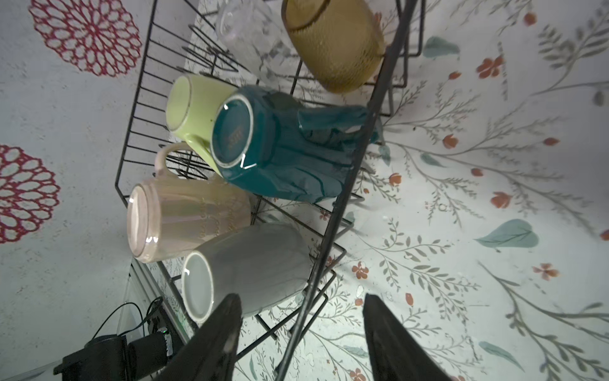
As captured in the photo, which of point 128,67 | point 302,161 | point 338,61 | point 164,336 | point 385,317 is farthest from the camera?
point 128,67

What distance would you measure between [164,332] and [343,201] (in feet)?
1.64

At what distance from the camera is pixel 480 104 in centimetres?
17.4

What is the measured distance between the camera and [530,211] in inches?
5.95

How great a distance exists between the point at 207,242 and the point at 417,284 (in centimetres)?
18.7

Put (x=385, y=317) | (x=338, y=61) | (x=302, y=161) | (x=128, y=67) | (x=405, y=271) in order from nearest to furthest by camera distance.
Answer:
1. (x=385, y=317)
2. (x=302, y=161)
3. (x=338, y=61)
4. (x=405, y=271)
5. (x=128, y=67)

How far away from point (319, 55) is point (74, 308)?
2.701 ft

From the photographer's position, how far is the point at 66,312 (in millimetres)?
543

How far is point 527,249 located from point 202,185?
304mm

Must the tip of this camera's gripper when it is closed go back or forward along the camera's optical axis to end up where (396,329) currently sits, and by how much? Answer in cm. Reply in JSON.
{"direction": "back", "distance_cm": 2.4}

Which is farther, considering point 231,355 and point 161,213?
point 161,213

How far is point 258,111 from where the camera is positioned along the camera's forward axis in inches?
5.18

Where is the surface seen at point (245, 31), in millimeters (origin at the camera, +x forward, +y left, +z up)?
(219, 59, 149)

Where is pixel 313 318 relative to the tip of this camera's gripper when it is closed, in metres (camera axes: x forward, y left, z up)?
(0.150, -0.014, -0.093)

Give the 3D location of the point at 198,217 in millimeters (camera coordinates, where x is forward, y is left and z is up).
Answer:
(234, 115, -33)

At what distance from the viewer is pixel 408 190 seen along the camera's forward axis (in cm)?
20.0

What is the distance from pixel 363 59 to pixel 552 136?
14.5 centimetres

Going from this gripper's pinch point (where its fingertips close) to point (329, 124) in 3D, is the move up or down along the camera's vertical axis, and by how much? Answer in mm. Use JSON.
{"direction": "up", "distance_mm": 89}

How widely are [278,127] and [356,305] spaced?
0.611ft

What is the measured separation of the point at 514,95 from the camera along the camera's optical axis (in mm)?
162

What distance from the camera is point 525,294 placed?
0.15 m

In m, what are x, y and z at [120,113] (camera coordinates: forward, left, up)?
(0.521, 0.448, 0.165)

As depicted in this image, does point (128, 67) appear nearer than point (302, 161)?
No

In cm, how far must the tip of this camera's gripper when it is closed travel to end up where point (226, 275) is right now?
9.1

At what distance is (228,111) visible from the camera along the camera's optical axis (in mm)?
147

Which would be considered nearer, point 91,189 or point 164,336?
point 164,336

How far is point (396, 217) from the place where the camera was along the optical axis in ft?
0.67
